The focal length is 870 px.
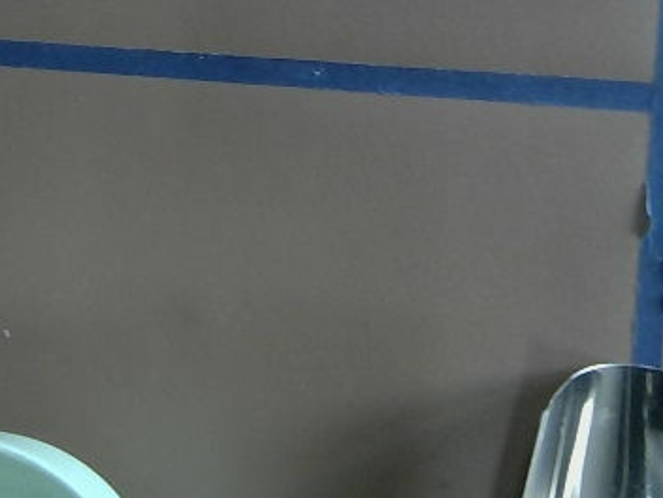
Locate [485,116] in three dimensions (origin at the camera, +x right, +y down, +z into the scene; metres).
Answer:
(0.053, -0.046, 0.303)

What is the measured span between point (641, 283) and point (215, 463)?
16.1 cm

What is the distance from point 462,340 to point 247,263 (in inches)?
3.15

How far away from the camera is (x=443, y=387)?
0.310m

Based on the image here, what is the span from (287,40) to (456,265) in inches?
3.92

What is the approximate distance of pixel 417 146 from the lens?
306mm

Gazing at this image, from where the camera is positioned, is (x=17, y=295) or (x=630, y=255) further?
(x=17, y=295)

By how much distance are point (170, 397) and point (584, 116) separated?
6.96 inches

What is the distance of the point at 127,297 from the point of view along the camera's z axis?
1.047 feet

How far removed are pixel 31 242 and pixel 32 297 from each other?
20 mm

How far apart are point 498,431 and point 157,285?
0.428 feet

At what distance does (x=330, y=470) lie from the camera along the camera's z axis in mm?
315

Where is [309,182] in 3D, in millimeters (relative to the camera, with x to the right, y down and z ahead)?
(-8, -24, 310)

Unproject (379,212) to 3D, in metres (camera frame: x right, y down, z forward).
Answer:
(0.017, -0.013, 0.309)

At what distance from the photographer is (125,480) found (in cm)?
32.3

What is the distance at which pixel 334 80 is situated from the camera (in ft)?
1.009

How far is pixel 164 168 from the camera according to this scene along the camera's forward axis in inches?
12.41

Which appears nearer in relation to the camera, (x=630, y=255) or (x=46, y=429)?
(x=630, y=255)

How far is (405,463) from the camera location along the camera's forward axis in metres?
0.313

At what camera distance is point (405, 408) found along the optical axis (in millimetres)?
312
